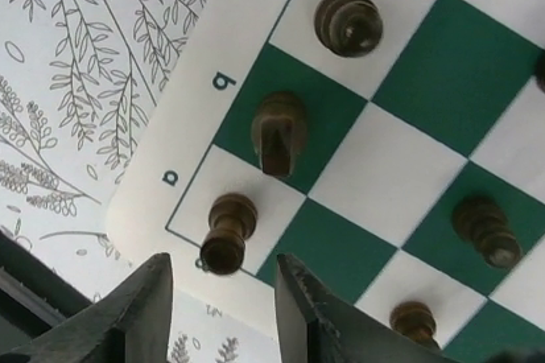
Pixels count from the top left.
**is the gripper left of the dark pawn at (347, 21)? Answer yes or no.**
Yes.

**Please say whether the dark pawn at (347, 21) appears left or right of the green-and-white checked board at (433, 120) in the photo.**
left

**Picture-wise, does getting the dark pawn at (347, 21) to the green-and-white checked board at (433, 120) require moving it down or up?**
down

